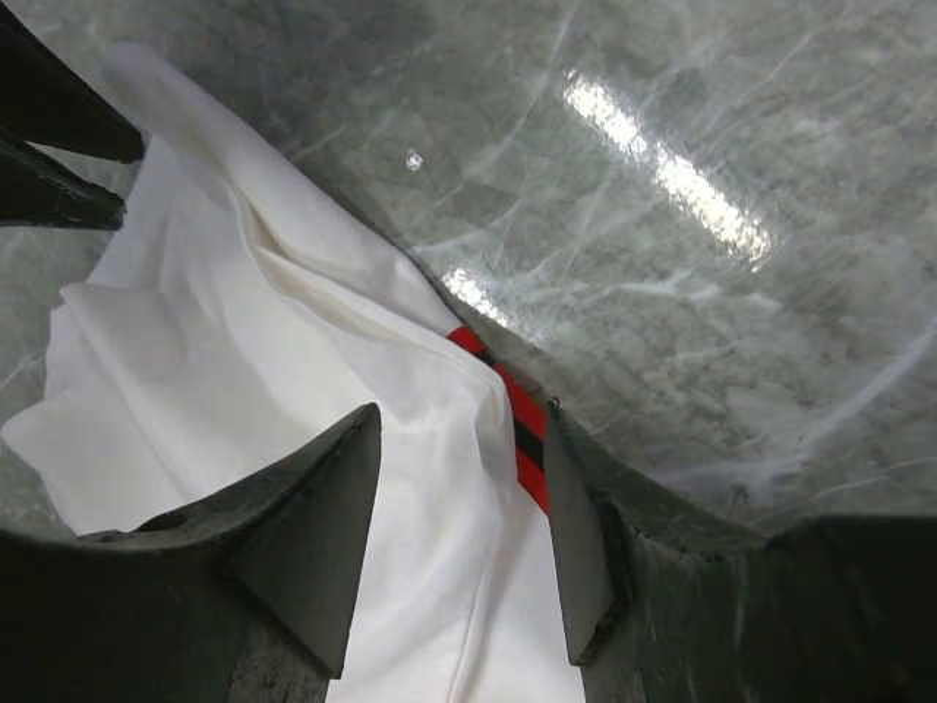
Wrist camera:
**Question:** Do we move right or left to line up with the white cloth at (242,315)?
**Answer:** left

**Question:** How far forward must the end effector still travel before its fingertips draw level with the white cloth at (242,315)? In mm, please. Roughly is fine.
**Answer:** 83 mm

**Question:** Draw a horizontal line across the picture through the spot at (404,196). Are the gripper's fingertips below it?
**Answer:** yes

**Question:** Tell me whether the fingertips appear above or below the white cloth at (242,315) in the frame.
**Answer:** below

